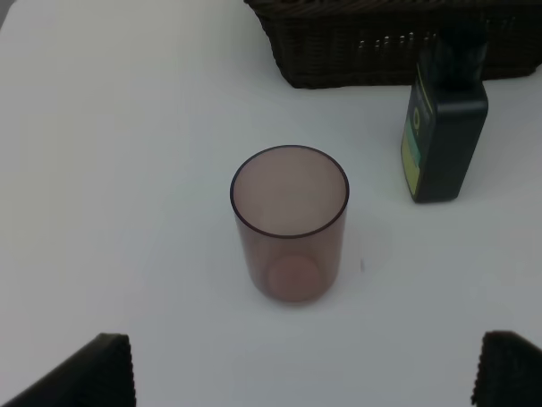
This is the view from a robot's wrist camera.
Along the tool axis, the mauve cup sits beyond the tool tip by 246 millimeters.
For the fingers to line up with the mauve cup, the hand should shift 2 millimeters left.
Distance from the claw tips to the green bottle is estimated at 262 millimeters.
